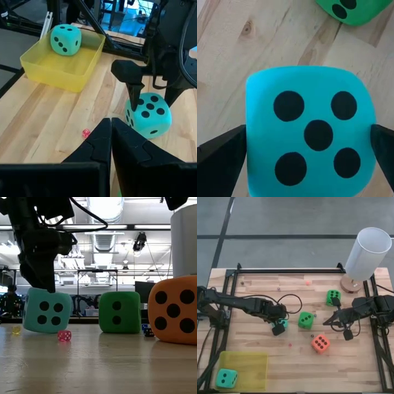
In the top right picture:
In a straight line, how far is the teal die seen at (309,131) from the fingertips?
Approx. 0.011 metres
